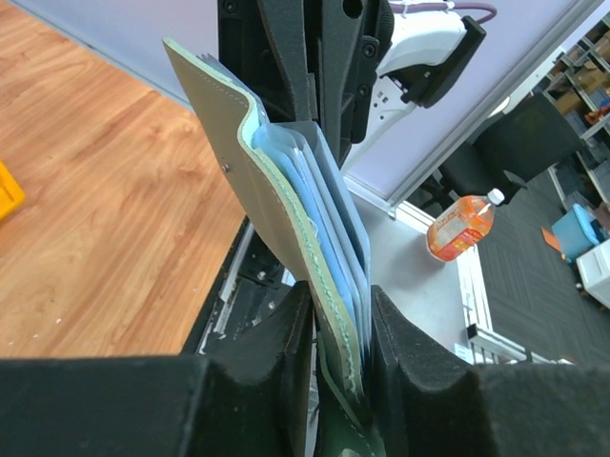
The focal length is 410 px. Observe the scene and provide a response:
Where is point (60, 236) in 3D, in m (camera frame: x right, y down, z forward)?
(-0.307, 0.010, 0.549)

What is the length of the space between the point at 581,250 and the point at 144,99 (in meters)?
3.98

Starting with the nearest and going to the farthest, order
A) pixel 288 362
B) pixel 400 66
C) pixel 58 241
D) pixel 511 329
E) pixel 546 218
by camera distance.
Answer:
pixel 288 362
pixel 400 66
pixel 58 241
pixel 511 329
pixel 546 218

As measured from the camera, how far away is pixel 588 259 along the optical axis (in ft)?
11.13

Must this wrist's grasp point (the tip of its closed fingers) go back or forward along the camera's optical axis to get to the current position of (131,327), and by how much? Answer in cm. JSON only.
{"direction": "forward", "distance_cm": 37.3}

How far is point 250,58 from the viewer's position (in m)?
0.18

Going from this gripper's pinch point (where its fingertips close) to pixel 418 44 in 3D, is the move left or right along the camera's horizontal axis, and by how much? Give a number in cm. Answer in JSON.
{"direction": "right", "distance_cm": 9.7}

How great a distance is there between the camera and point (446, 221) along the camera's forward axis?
914 millimetres

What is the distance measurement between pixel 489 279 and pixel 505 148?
887mm

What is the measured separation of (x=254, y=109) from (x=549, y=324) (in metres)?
3.23

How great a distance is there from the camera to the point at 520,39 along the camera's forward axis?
2.274 ft

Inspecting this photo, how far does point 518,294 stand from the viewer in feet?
9.13

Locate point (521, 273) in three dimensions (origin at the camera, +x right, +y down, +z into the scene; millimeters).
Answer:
(1662, 347, 2996)

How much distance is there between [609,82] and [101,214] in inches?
247.05

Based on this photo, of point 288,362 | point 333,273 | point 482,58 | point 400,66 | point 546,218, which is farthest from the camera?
point 546,218

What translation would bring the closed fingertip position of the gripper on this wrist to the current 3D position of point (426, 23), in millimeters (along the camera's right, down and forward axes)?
(105, -221, 244)

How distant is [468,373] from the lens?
0.106 feet

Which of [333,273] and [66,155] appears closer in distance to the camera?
[333,273]

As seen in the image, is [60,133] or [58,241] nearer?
[58,241]

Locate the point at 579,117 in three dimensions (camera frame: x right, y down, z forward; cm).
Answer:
(365.3, -147.9, 511.5)

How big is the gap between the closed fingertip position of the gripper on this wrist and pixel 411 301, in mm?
704

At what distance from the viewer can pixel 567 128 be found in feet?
7.12

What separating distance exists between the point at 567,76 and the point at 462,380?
6.90 m

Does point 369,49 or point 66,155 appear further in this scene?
point 66,155

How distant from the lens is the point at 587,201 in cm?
420.9

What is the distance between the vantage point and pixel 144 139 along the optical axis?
723 millimetres

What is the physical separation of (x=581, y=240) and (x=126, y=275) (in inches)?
161.46
